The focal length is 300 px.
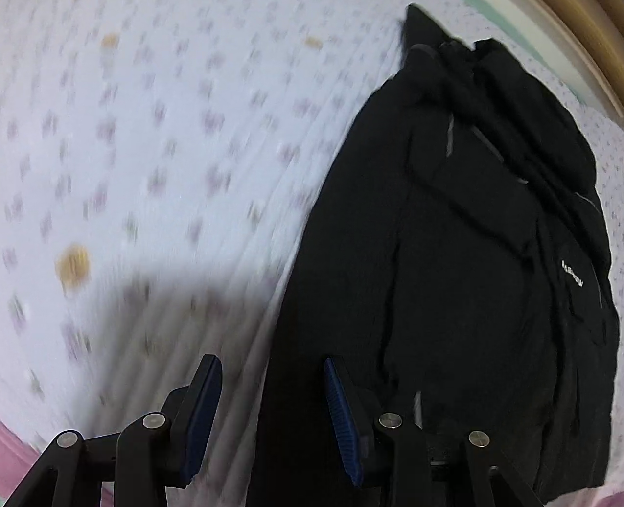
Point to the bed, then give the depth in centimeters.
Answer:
(96, 154), 11.9 centimeters

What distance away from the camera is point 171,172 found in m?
0.133

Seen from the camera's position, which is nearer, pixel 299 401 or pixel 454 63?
pixel 299 401

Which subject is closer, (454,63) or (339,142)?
(339,142)

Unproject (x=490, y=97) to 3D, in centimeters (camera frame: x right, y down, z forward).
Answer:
(22.8, -19.8, 29.4)

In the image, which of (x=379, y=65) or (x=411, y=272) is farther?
(x=379, y=65)

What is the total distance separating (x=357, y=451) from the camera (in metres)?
0.065

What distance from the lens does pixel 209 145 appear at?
0.482ft

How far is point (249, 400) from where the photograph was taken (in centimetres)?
11.7

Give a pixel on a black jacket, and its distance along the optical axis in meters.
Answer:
[452, 291], 0.165 meters

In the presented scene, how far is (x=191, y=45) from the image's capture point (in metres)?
0.173

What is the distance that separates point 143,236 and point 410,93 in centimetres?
23.3

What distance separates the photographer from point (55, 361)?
8.4cm

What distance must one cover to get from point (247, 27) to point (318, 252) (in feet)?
0.692

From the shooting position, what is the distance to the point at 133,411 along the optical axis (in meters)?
0.093

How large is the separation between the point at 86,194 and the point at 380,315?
0.508ft

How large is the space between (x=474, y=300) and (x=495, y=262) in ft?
0.135

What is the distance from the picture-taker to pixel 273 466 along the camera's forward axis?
0.106 m

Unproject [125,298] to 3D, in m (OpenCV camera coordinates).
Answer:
(-0.076, 0.017, 0.106)
